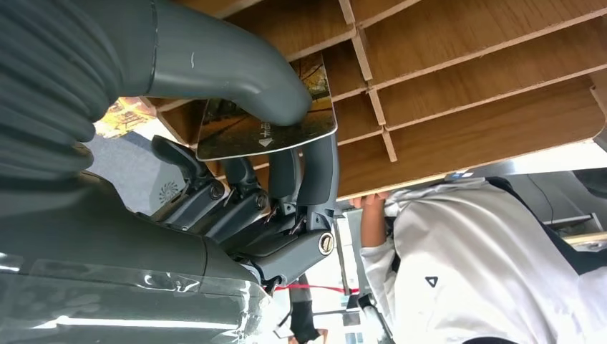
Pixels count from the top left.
<question>What's the depth to point (540, 265)? Round it. Tell me briefly.</question>
<answer>Approximately 65 cm.</answer>
